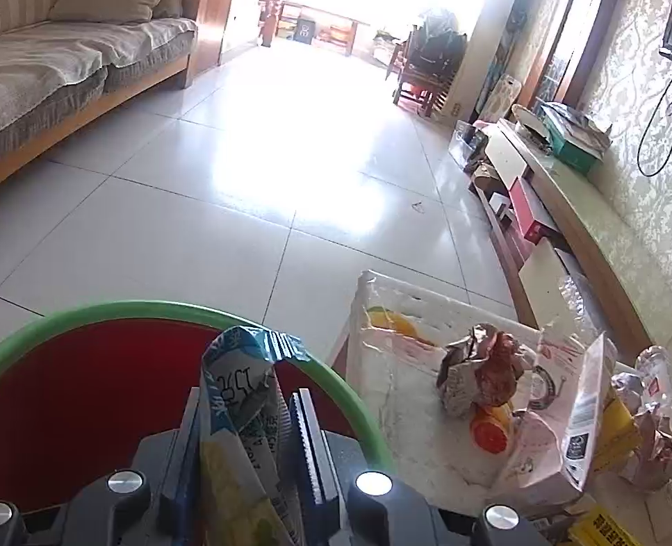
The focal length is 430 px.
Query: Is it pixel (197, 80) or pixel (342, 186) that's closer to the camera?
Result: pixel (342, 186)
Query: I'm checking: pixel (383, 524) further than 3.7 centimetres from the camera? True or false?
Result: true
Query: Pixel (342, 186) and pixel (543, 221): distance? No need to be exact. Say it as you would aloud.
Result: seventy-four centimetres
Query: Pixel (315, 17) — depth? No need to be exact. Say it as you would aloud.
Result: four hundred fifteen centimetres
